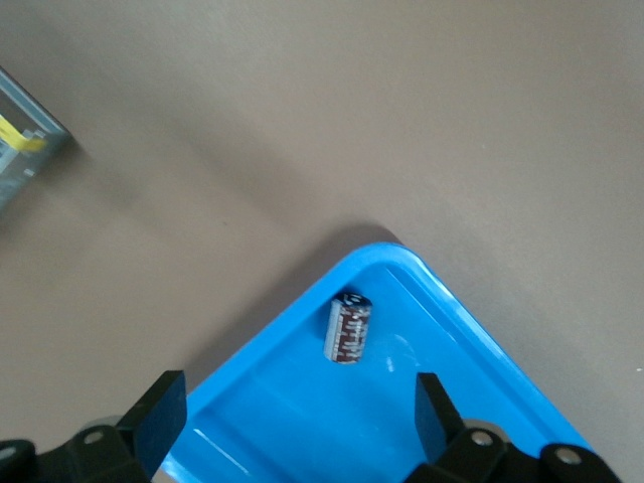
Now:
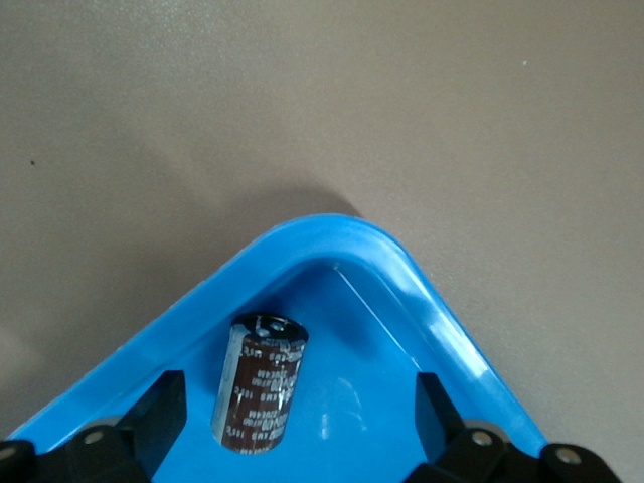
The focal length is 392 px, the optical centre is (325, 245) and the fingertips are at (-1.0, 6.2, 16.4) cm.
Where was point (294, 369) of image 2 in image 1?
[366, 320]
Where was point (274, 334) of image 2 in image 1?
[355, 303]
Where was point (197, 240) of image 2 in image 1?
[311, 256]
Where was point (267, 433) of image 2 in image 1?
[354, 353]
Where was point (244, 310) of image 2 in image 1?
[336, 292]
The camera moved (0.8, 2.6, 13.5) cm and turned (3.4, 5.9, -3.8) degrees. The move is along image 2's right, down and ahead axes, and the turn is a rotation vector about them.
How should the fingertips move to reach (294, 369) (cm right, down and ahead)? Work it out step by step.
Same point in image 1: (366, 320)
Lens distortion: small
Without the rotation = (366, 320) rotated by (-3.4, -5.9, 3.8) degrees = (320, 345)
Parallax in x = 320 - 294 = 26 px
Pixels from centre = 320 - 325 = -5 px
Depth = (focal length × move right - pixels from centre × move ahead) / parallax = (392 × 0.8 - (-5) × 13.5) / 26 = (313.6 - (-67.5)) / 26 = 381.1 / 26 = 14.7 cm
Right of the camera = (x - centre x) × depth / focal length = (294 - 325) × 14.7 / 392 = -1.2 cm
Down from the camera = (y - centre y) × depth / focal length = (369 - 245) × 14.7 / 392 = 4.6 cm
From the fingertips = (right, down, depth) - fingertips = (-1.2, 4.6, 14.7) - (-1.0, 6.2, 16.4) = (-0.2, -1.6, -1.7) cm
Would the fingertips close on that exact spot? maybe
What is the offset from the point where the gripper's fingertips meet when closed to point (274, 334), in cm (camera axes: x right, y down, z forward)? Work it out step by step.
Same point in image 1: (355, 303)
Lens distortion: small
Without the rotation = (355, 303) rotated by (-3.4, -5.9, 3.8) degrees = (310, 327)
Parallax in x = 310 - 274 = 36 px
Pixels from centre = 310 - 325 = -15 px
Depth = (focal length × move right - pixels from centre × move ahead) / parallax = (392 × 0.8 - (-15) × 13.5) / 36 = (313.6 - (-202.5)) / 36 = 516.1 / 36 = 14.3 cm
Right of the camera = (x - centre x) × depth / focal length = (274 - 325) × 14.3 / 392 = -1.9 cm
Down from the camera = (y - centre y) × depth / focal length = (334 - 245) × 14.3 / 392 = 3.2 cm
From the fingertips = (right, down, depth) - fingertips = (-1.9, 3.2, 14.3) - (-1.0, 6.2, 16.4) = (-0.9, -3.0, -2.1) cm
Would the fingertips close on that exact spot? no
